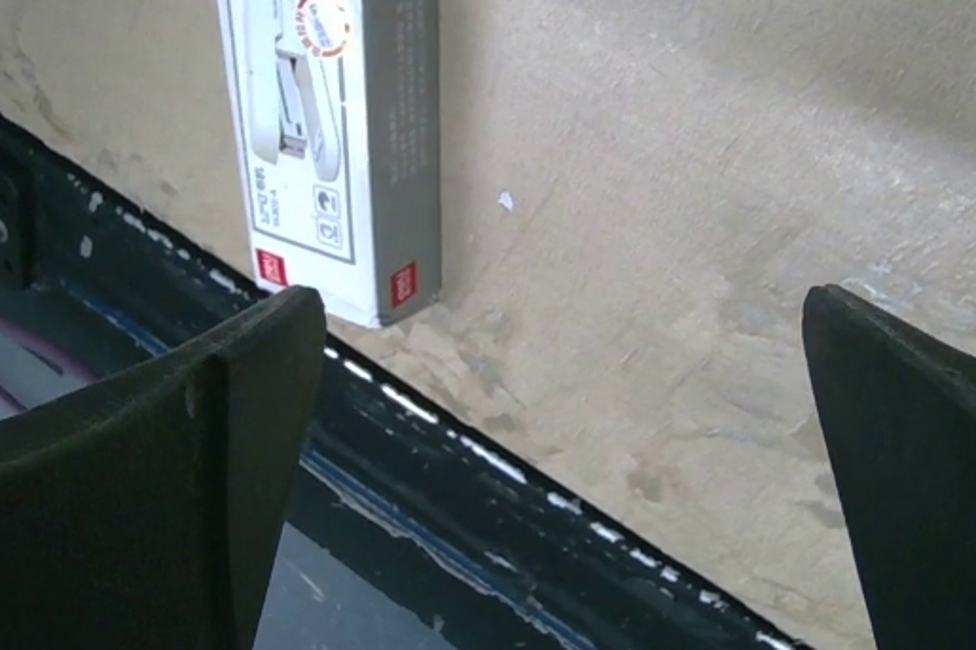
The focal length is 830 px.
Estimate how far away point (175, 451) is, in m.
0.094
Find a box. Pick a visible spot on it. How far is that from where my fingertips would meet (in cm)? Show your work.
Where the fingertips would meet: at (561, 302), depth ≈ 15.0 cm
Box: at (328, 6), depth ≈ 21.5 cm
Forward = object depth - fingertip depth = 21.5 - 15.0 = 6.5 cm
Right of the fingertips ≈ -6.2 cm
Down from the fingertips ≈ -7.1 cm
Total distance = sqrt(forward^2 + right^2 + down^2) = sqrt(6.5^2 + (-6.2)^2 + (-7.1)^2) = 11.4 cm
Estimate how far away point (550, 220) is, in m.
0.252
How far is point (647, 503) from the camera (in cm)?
28.2
